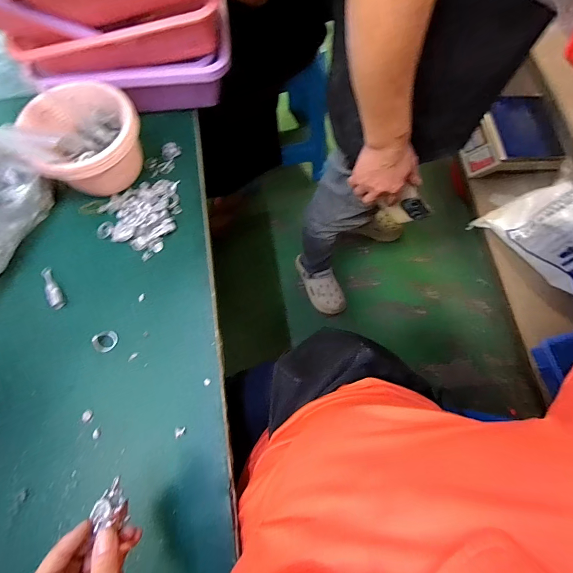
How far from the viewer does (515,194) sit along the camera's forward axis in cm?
105.4

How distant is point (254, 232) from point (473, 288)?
89.1cm

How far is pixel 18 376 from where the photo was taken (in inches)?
16.31

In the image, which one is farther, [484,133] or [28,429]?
[484,133]

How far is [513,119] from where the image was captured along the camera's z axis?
1.07m

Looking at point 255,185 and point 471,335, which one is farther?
point 255,185

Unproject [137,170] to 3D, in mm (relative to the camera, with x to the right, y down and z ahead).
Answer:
(-226, -176, 482)

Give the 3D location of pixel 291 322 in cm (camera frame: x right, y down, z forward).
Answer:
(1.7, 13.0, 116.2)

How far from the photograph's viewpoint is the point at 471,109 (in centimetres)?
48.3

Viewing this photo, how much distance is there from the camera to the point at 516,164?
1032 millimetres

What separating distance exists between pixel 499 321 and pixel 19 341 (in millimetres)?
1343

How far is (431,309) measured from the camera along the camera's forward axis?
118.3cm

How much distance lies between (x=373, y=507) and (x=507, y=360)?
1176 millimetres

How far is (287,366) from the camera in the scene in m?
0.48

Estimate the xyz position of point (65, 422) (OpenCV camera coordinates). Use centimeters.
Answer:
(-27.5, 16.9, 39.6)

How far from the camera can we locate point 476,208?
111.0 cm

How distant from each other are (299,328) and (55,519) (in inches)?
33.32

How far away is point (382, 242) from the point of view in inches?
49.71

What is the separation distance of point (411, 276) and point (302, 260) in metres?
0.44

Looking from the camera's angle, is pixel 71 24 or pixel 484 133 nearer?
pixel 71 24

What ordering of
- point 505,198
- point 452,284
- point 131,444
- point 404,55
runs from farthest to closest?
point 452,284
point 505,198
point 131,444
point 404,55

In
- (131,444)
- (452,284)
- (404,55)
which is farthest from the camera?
(452,284)

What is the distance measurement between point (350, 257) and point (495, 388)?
2.153 feet
